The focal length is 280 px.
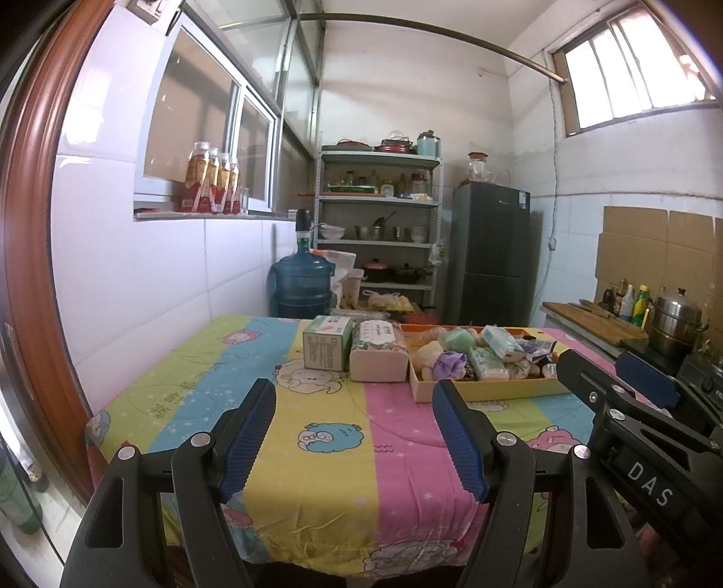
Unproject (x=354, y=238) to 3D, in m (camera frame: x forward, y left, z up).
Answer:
(2.290, 0.020, 0.594)

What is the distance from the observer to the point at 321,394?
0.380 metres

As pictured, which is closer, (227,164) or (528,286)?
(227,164)

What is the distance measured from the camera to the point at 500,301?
6.832 feet

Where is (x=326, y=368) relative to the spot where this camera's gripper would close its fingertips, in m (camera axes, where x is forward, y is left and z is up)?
(0.314, 0.050, -0.061)

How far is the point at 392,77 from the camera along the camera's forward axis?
6.635ft

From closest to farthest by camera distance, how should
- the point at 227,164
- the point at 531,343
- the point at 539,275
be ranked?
the point at 531,343 → the point at 227,164 → the point at 539,275

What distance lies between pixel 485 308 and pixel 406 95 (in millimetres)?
2131

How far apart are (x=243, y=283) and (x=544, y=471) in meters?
0.963

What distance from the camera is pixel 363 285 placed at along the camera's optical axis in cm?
226.8

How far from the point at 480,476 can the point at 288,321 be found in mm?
627

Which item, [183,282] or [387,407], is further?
[183,282]

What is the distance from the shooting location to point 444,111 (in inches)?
83.30

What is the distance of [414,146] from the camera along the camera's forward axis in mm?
2055

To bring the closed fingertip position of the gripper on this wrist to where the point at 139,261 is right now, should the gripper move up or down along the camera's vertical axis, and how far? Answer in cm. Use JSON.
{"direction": "up", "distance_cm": 12.0}

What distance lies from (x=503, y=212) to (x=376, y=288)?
4.022ft

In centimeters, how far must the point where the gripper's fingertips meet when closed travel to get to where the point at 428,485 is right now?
18.1

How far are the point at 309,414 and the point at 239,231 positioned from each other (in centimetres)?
70.5

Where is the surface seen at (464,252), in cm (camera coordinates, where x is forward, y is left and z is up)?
(203.6, -83.7, 44.8)

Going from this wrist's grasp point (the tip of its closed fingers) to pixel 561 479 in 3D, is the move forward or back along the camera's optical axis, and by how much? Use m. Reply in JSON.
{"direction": "back", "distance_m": 0.070}

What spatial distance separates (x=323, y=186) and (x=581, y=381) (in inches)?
91.20

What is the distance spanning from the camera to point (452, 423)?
9.6cm

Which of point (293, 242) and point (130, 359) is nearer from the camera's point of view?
point (130, 359)

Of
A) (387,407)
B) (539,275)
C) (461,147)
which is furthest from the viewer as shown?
(461,147)

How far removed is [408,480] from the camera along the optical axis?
9.26 inches

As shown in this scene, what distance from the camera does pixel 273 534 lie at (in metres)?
0.208

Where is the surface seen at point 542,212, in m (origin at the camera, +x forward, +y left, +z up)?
(1.893, -1.583, 0.829)
